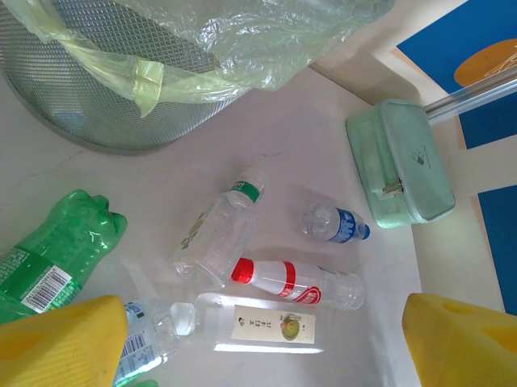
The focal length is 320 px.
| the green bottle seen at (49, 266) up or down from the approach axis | Down. |
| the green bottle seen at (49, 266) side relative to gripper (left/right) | Left. |
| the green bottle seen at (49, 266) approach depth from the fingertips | 4.6 in. |
